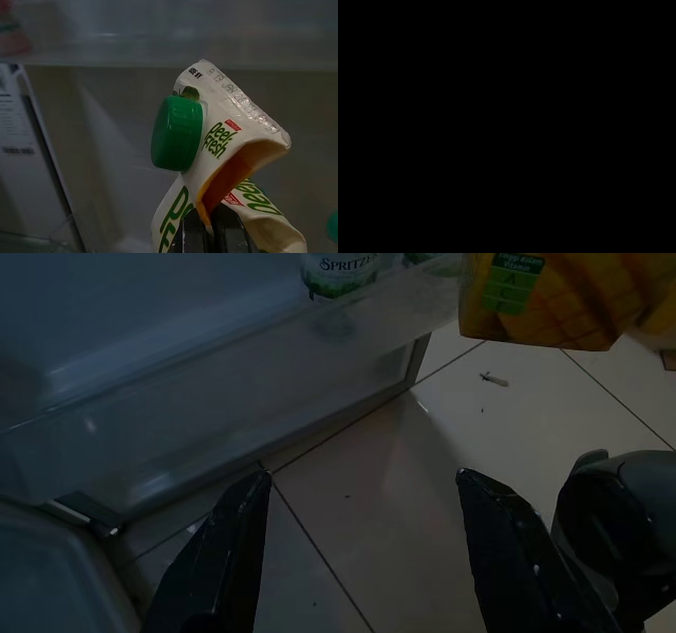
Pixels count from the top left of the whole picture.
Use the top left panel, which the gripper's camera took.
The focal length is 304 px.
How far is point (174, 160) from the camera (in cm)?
9.9
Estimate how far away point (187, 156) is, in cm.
9.7
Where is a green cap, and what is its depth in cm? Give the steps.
Position in the image: (175, 134)
Edge pixels: (169, 170), (184, 97)
Apparent size = sqrt((184 - 169)^2 + (170 - 97)^2) = 75 px
Physical size ≈ 2.5 cm
Depth = focal length * physical size / apparent size = 304 * 2.5 / 75 = 10.1 cm
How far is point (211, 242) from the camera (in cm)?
8.9
